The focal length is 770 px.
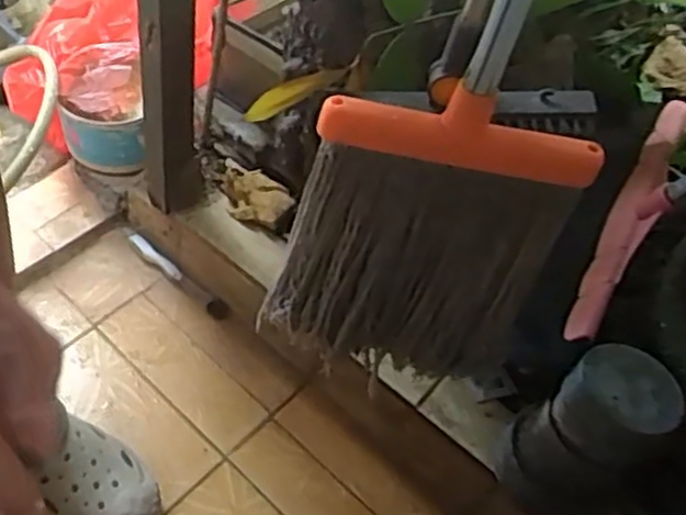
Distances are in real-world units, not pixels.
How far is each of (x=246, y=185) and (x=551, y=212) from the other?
0.506 meters

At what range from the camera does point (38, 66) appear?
3.520 feet

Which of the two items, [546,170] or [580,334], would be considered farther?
[580,334]

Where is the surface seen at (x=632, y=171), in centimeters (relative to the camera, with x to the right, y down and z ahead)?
(31.3, -9.6, 91.1)

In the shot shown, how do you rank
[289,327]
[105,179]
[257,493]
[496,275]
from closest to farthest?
1. [496,275]
2. [289,327]
3. [257,493]
4. [105,179]

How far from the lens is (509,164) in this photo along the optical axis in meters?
0.599

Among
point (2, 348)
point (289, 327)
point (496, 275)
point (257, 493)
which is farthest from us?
point (257, 493)

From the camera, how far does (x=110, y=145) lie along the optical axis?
40.10 inches

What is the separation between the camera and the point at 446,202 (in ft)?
2.075

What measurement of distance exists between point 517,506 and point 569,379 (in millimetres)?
187

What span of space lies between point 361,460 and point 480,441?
0.154m

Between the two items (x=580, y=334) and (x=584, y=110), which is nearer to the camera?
(x=584, y=110)

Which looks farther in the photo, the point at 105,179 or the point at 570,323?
the point at 105,179

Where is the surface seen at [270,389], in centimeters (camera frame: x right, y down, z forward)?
(-9.7, 16.9, 99.4)

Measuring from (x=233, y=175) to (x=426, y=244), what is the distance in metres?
0.449

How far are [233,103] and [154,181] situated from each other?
0.576 feet

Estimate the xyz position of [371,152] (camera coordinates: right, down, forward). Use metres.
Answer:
(0.019, -0.082, 0.603)

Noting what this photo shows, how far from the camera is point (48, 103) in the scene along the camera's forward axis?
97.6cm

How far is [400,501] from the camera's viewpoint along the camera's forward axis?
94.5cm

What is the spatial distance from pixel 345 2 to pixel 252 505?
57.4cm

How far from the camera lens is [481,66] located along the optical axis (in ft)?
1.788

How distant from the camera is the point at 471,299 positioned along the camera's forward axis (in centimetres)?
71.5

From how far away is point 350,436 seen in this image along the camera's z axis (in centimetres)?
98.3
